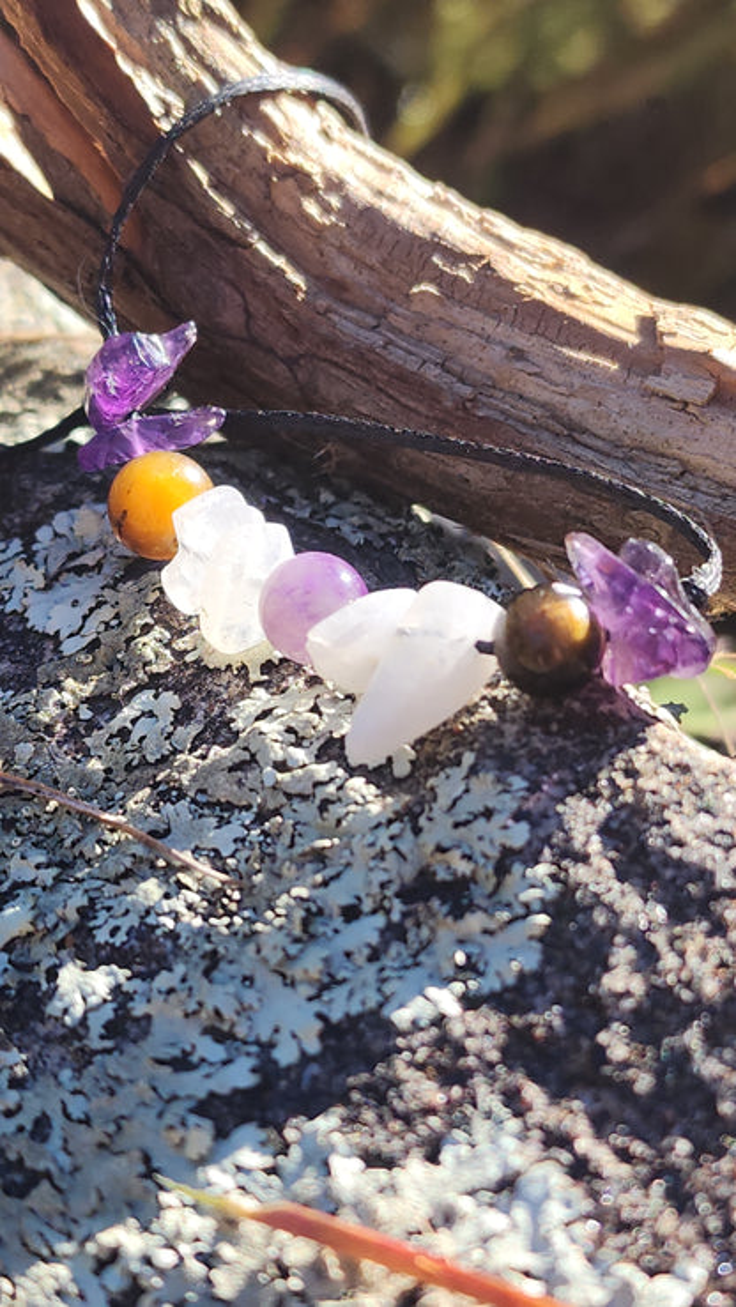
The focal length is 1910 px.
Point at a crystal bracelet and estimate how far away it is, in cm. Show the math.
Position in the image: (328, 589)
Edges: (89, 377), (694, 674)
Apparent span = sqrt((694 - 89)^2 + (674 - 377)^2) = 674 px
Actual span ≈ 4.9 cm
Depth = focal length * actual span / apparent span = 1910 * 4.9 / 674 = 13.9 cm
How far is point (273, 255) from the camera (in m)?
0.161
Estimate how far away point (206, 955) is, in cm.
13.1
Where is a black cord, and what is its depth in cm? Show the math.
Position in the image: (377, 430)
Edges: (149, 154), (701, 605)
Apparent span = sqrt((701 - 149)^2 + (605 - 154)^2) = 713 px
Actual span ≈ 5.8 cm
Depth = focal length * actual span / apparent span = 1910 * 5.8 / 713 = 15.5 cm
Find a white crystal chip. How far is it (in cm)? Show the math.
Position in the image: (411, 664)
Edges: (345, 738), (485, 595)
Apparent span = sqrt((485 - 345)^2 + (738 - 595)^2) = 200 px
Actual span ≈ 1.4 cm
Depth = focal length * actual span / apparent span = 1910 * 1.4 / 200 = 13.4 cm
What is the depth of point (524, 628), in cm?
13.1
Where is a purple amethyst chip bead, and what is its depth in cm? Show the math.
Position in the image: (641, 611)
Edges: (582, 531), (687, 676)
Apparent span = sqrt((687 - 582)^2 + (676 - 531)^2) = 179 px
Actual span ≈ 1.2 cm
Depth = focal length * actual span / apparent span = 1910 * 1.2 / 179 = 12.8 cm
